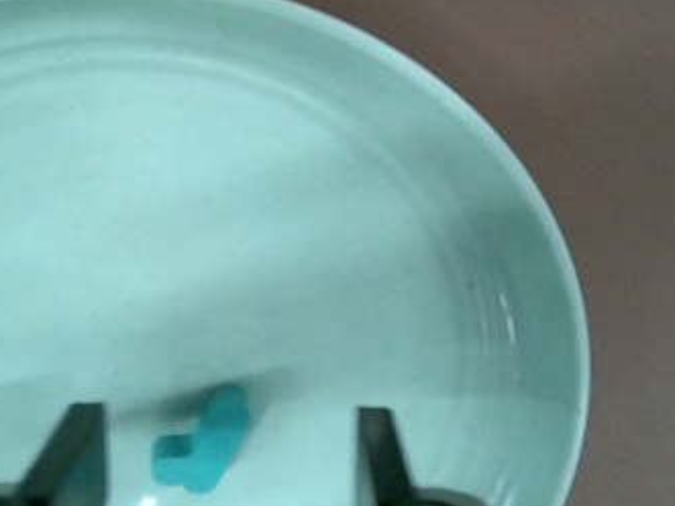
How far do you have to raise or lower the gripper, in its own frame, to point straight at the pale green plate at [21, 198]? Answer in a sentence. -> In the end effector's frame, the vertical correction needed to align with the pale green plate at [21, 198] is 5.2 cm up.
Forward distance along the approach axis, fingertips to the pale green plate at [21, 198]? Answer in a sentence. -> For the fingertips to be even with the pale green plate at [21, 198], the arm must advance 0.6 cm.
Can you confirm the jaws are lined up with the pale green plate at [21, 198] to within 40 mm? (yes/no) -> no
